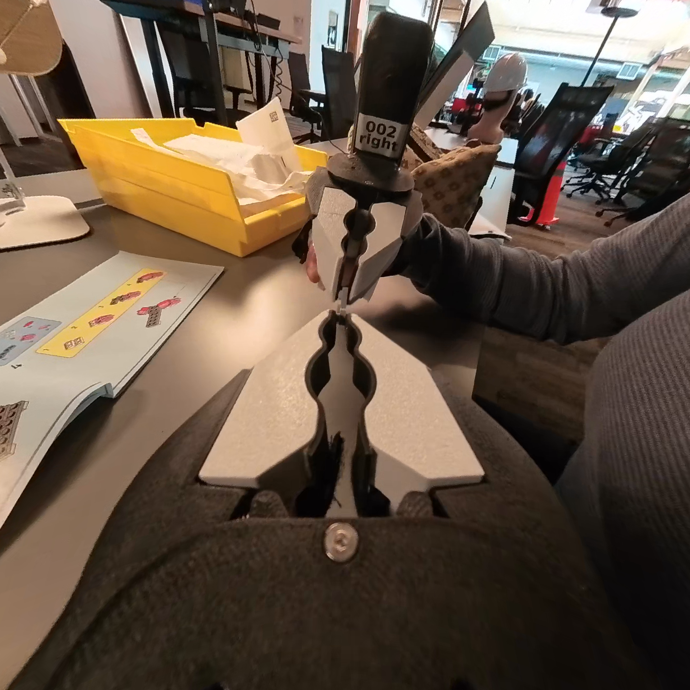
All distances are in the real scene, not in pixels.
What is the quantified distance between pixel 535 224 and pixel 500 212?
297.3cm

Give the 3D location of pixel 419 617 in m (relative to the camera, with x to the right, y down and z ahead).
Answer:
(0.011, 0.040, 0.042)

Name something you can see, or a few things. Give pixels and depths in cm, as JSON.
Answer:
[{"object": "open picture booklet", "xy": [93, 317], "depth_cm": 26.2}, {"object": "grey table", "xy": [242, 317], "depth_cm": 29.2}, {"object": "grey sleeve", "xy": [560, 280], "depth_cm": 31.8}, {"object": "yellow bin", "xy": [168, 187], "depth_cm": 35.4}]

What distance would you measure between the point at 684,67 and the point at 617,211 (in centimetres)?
290.1

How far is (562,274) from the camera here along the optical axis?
1.049 ft

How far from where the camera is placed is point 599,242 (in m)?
0.32

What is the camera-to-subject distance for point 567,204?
3.88 m

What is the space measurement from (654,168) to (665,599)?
16.149ft

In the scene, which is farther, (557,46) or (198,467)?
(557,46)

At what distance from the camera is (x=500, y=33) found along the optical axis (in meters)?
4.71

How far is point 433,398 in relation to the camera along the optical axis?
3.35 inches

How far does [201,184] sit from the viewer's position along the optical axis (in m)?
0.33

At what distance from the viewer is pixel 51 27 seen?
1.046ft

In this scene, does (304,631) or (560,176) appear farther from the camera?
(560,176)

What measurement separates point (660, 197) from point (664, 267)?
4.46 metres

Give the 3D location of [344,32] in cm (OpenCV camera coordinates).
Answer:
(-0.3, -526.6, 487.9)

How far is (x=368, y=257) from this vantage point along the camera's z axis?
17.7 cm

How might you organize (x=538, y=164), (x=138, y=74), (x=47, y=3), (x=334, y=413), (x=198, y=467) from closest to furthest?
(x=198, y=467) < (x=334, y=413) < (x=47, y=3) < (x=538, y=164) < (x=138, y=74)
